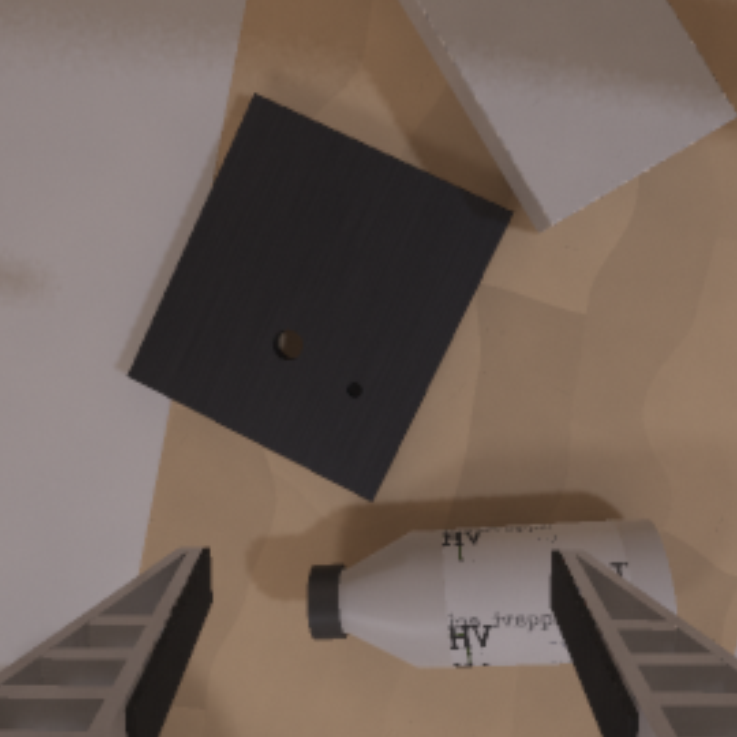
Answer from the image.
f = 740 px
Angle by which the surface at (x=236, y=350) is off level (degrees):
0
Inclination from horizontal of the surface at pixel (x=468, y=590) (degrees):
26
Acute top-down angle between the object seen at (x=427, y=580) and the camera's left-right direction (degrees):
6
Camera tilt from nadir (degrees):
10
